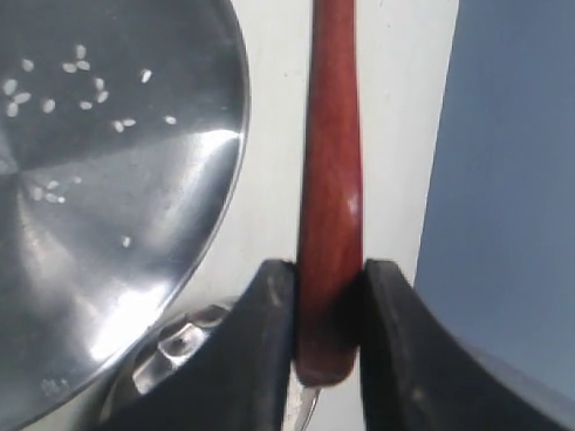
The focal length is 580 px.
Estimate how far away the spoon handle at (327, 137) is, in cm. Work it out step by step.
True size ≈ 1.0 cm
Edge pixels: (306, 137), (360, 138)
Size in pixels = sqrt((360 - 306)^2 + (138 - 137)^2) = 54 px
Distance from the camera = focal length * true size / size in pixels = 580 * 1.0 / 54 = 10.7 cm
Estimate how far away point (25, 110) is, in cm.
19.7
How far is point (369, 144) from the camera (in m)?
0.454
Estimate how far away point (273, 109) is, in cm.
32.3
